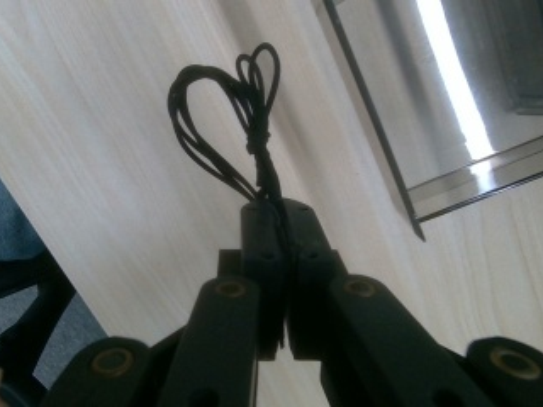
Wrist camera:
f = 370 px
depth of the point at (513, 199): 22 cm
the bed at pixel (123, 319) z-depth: no bed visible
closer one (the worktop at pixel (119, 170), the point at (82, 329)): the worktop at pixel (119, 170)
